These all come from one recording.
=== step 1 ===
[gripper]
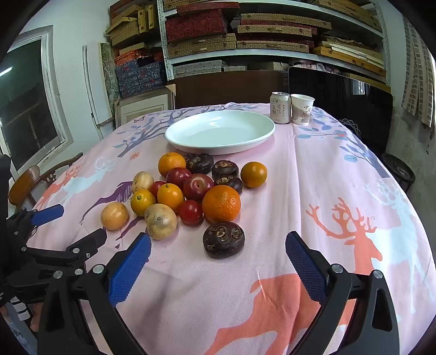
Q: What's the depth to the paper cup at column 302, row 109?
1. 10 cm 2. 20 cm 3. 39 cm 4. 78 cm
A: 3
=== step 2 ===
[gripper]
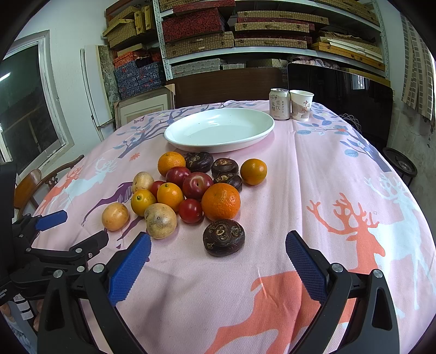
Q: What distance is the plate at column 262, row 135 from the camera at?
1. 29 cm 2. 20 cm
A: 1
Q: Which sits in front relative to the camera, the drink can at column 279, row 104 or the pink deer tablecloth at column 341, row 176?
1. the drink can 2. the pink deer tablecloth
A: 2
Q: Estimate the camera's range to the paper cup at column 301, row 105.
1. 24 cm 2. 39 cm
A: 2
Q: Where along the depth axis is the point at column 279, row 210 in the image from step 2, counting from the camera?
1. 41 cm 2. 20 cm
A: 2
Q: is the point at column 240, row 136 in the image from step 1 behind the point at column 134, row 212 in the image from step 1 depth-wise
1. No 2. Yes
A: 2
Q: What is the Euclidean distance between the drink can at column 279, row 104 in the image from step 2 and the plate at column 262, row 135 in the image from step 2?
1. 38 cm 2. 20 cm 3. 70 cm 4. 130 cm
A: 2
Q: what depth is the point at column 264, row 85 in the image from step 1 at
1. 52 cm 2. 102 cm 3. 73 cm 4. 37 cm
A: 2
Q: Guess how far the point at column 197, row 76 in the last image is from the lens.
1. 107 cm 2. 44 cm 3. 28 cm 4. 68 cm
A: 1
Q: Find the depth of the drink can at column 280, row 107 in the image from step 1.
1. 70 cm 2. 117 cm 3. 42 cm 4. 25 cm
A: 3
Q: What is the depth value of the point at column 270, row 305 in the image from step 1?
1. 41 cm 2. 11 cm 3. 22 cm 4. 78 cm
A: 2
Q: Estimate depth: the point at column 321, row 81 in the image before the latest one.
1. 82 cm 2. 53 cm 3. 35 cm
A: 1
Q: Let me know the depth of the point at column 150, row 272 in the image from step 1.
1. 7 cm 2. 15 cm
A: 2
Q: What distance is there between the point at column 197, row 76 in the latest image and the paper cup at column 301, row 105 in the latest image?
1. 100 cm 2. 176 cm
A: 1
